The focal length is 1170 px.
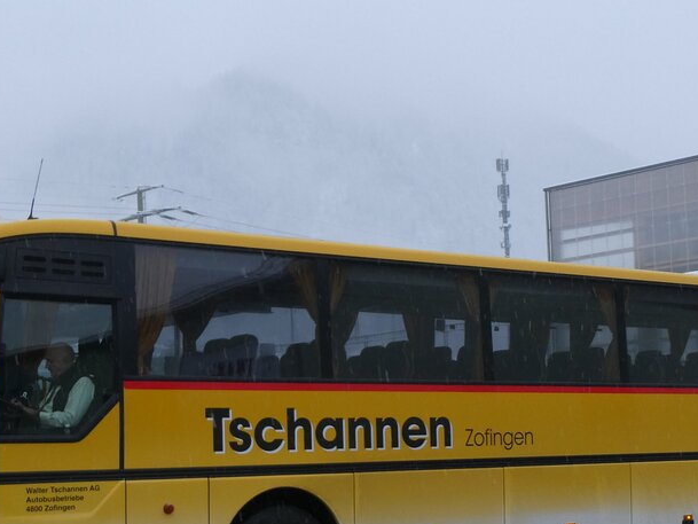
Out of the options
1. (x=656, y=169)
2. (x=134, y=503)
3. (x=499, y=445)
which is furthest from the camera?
(x=656, y=169)

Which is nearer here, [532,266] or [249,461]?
[249,461]

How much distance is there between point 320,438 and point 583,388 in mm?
3328

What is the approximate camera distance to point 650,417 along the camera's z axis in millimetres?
12427

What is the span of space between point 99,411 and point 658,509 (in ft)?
21.2

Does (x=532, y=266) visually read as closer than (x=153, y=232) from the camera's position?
No

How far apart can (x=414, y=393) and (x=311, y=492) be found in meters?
1.42

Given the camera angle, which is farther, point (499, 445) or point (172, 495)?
point (499, 445)

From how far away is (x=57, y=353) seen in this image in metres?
8.77

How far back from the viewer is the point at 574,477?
11.7 meters

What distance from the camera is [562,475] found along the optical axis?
11.6 metres

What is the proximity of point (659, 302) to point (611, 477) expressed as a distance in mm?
2082

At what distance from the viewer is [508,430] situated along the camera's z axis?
11.2 m

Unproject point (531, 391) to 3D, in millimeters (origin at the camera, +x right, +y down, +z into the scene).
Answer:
(1796, 1278, 11496)

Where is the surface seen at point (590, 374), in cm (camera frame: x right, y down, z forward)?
(249, 116, 1204)

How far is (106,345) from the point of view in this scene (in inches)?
354

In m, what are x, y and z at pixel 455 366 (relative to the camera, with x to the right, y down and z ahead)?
(1.00, 0.98, 10.95)

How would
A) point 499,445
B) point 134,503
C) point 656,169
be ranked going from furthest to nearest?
1. point 656,169
2. point 499,445
3. point 134,503

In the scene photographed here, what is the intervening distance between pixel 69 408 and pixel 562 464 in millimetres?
5213

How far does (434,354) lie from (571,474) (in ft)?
6.81

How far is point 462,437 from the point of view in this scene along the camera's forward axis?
10.8 m

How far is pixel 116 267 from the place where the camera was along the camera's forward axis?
9.16 meters

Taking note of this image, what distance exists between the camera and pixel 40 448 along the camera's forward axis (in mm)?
8526
